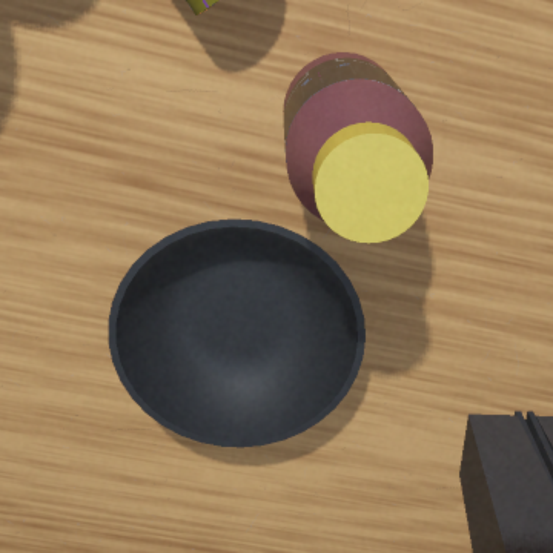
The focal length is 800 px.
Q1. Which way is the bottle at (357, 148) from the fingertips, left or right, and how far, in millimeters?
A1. Left by 15 millimeters.

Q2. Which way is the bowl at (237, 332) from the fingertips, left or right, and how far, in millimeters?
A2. Left by 55 millimeters.

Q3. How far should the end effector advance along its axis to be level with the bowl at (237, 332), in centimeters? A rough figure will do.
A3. 20 centimeters.

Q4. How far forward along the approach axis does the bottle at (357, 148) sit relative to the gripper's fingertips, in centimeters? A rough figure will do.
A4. 11 centimeters.

